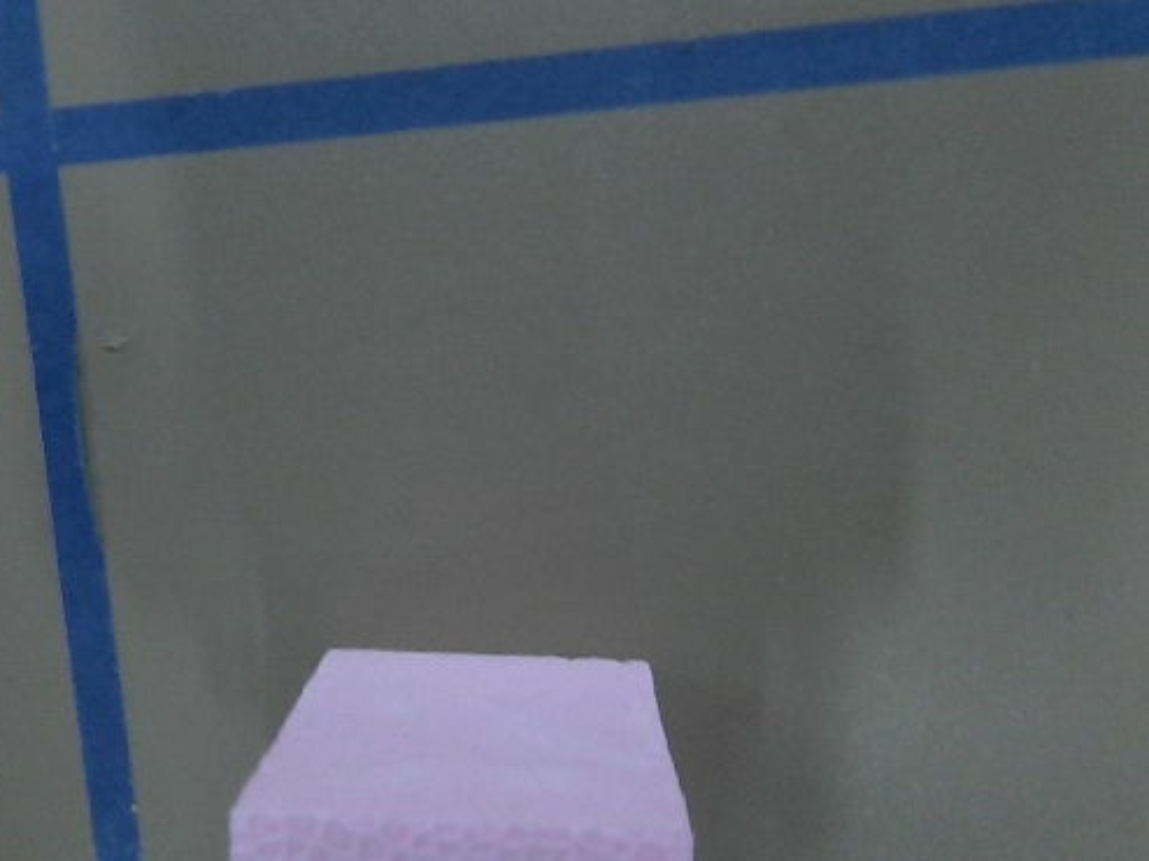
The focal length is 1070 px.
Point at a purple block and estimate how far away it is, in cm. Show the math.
Position in the image: (461, 831)
Endpoints: (231, 827), (689, 827)
Size in pixels = 689 - 231 = 458 px
Physical size ~ 6.1 cm
Distance from the camera = focal length * physical size / size in pixels = 1070 * 6.1 / 458 = 14.3 cm
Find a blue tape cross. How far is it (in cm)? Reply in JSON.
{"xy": [22, 131], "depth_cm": 19.8}
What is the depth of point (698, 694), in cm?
20.1
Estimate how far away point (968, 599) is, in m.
0.193
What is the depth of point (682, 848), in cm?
13.8
